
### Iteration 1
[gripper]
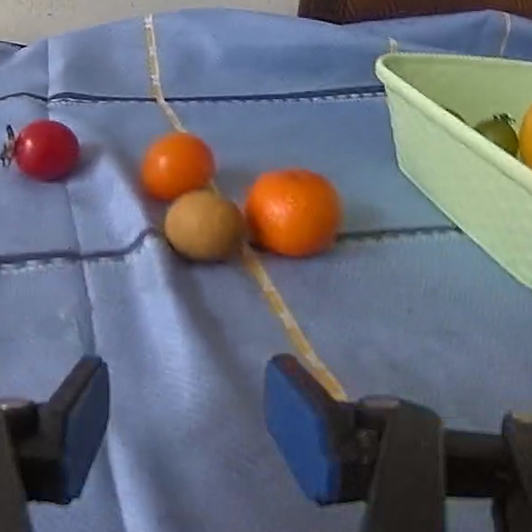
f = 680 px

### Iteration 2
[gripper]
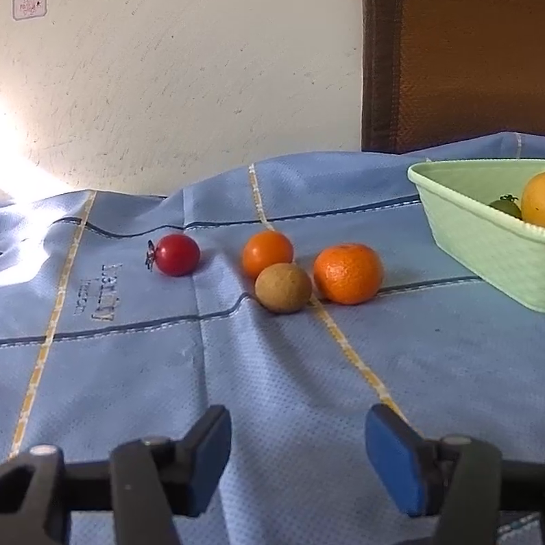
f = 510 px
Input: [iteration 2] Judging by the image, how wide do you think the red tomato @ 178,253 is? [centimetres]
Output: 3.2 cm wide.
